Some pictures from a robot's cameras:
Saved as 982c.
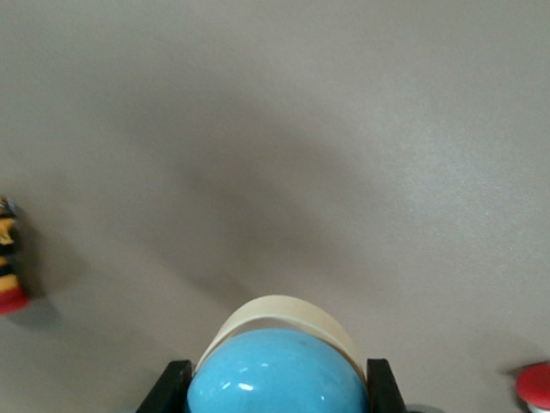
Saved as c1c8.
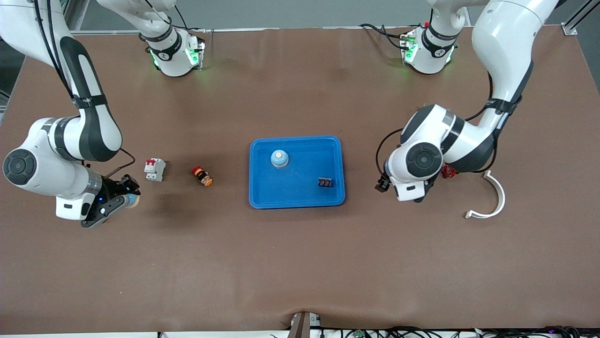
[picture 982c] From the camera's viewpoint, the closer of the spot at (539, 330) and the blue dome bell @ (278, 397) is the blue dome bell @ (278, 397).
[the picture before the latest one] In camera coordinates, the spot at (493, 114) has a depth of 26 centimetres.
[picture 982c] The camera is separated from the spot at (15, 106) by 30 centimetres.
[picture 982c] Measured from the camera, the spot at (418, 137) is 26 centimetres away.
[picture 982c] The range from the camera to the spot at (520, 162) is 26 centimetres.
